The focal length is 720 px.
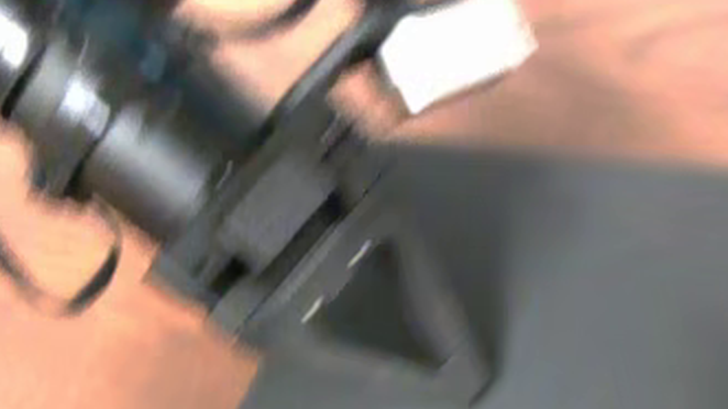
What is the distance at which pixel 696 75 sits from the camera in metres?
0.421

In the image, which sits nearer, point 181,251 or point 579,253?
point 181,251

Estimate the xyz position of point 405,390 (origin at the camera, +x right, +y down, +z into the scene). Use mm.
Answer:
(14, 61, 231)

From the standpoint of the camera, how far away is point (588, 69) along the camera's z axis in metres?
0.454

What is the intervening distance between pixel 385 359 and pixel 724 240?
0.430ft

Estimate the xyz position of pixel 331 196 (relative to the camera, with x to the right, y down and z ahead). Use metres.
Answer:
(-0.008, -0.002, 0.198)

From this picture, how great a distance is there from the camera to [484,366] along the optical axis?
245 millimetres

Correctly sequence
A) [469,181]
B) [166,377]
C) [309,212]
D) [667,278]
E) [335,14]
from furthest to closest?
[335,14], [166,377], [469,181], [667,278], [309,212]

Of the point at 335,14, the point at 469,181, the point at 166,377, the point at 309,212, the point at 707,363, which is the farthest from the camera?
the point at 335,14

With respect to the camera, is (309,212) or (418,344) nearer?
(309,212)

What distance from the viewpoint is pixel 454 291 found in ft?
0.888

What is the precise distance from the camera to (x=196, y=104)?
0.673ft

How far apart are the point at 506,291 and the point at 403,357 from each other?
0.056 m

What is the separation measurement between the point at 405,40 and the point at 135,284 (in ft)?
0.969

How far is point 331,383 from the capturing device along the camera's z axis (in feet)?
0.859

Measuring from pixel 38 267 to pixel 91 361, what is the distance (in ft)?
0.326

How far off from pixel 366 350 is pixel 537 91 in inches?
11.14

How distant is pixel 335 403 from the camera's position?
0.257m

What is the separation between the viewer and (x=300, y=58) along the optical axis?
555 mm

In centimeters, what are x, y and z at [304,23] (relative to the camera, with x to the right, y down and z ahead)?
(-4.4, -14.1, 58.3)

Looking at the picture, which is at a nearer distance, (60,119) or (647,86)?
(60,119)

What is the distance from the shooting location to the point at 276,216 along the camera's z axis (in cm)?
18.5

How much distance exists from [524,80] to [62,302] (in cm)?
31.9
